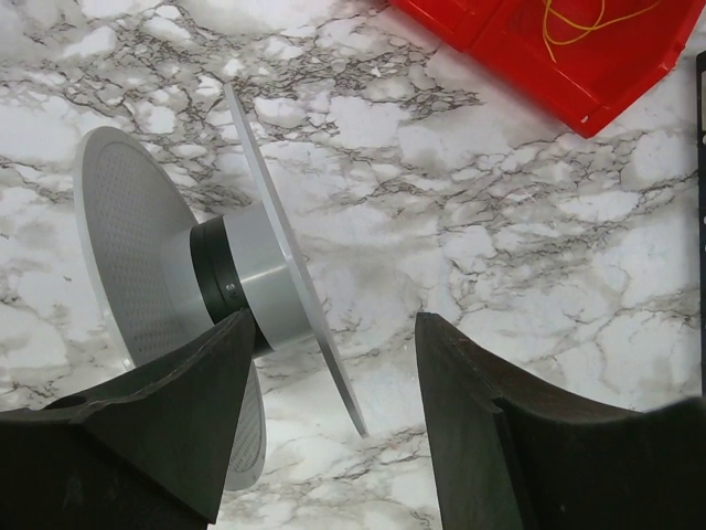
Q: Can you tell how far the grey spool at (260, 282) is from the camera? Answer in a sentence.
A: It's about 20.6 cm away.
Q: Depth of pixel (623, 123) from the viewer? Tell me briefly.
A: Roughly 37.3 cm from the viewpoint.
Q: From where the camera sits, does pixel (666, 343) lie nearer than pixel (651, 39)? Answer yes or no.
A: no
Q: Would you say pixel (156, 220) or pixel (72, 203) is farther from the camera? Answer in a sentence.
A: Pixel (72, 203) is more distant.
Q: Pick the nearer of pixel (282, 496) and pixel (116, 276). Answer in a sentence.
A: I'd say pixel (116, 276).
